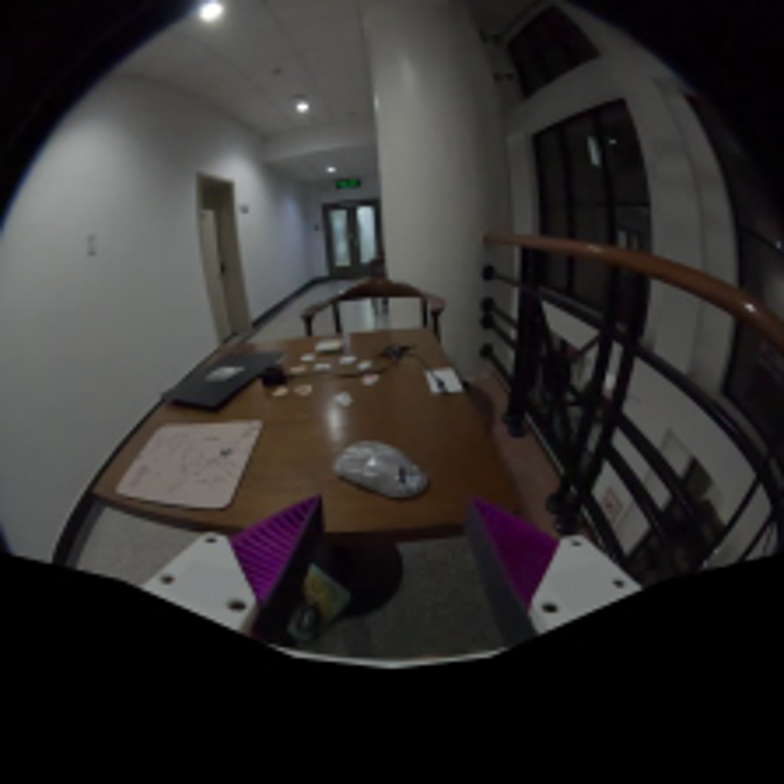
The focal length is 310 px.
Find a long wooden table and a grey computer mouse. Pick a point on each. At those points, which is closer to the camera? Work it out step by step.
Long wooden table: pixel (264, 404), depth ≈ 58.6 cm
Grey computer mouse: pixel (379, 467), depth ≈ 37.1 cm
Compare the depths: 37.1 < 58.6
Closer to the camera: grey computer mouse
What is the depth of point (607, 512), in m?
0.72
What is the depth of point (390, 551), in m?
1.02
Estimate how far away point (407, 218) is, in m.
1.60
